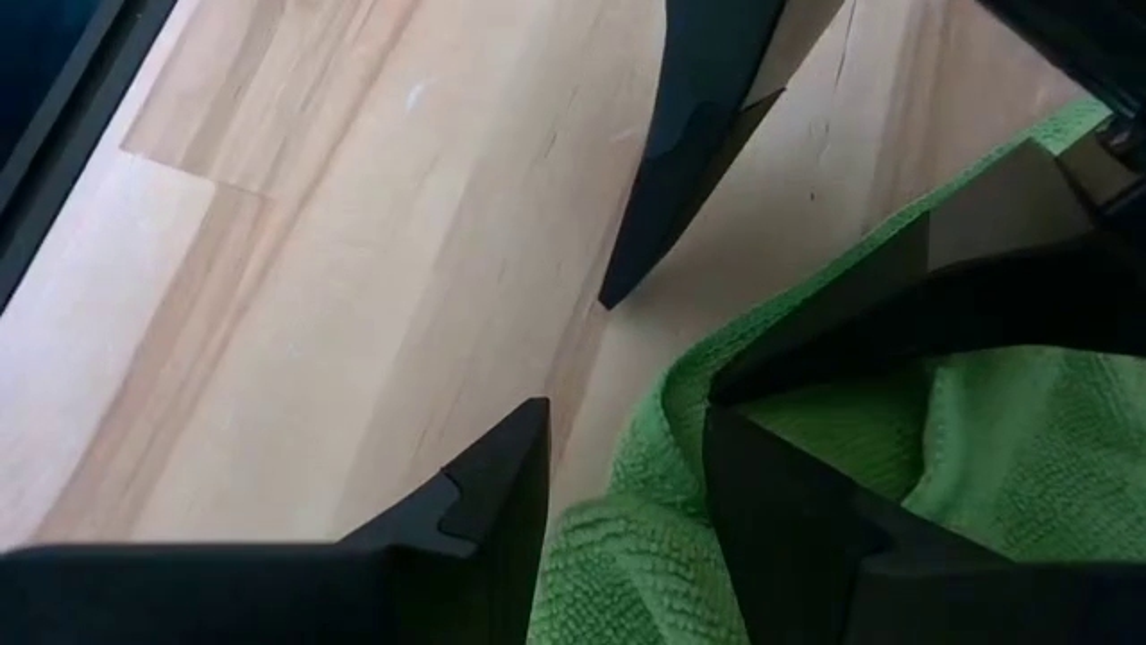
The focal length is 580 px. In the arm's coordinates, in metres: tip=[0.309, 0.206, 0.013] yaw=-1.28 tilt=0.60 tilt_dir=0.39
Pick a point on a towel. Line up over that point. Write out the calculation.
Towel: at (627, 522)
Spot straight below the gripper: (628, 427)
Offset right in the picture ≈ -0.001 m
Offset up in the picture ≈ -0.018 m
Picture right, in the arm's axes = (cos(yaw), sin(yaw)) = (cos(-1.28), sin(-1.28)) = (0.287, -0.958)
Picture up, in the arm's axes = (-sin(yaw), cos(yaw)) = (0.958, 0.287)
Move = offset right × picture right + offset up × picture up = -0.001 × (0.287, -0.958) + (-0.018) × (0.958, 0.287) = (-0.018, -0.004) m
Target = tip + move = (0.309, 0.206) + (-0.018, -0.004) = (0.291, 0.202) m
Length of the move = √((-0.018)² + (-0.004)²) = 0.018 m
Lined up already (within 0.02 m)? 0.018 < 0.02, so yes
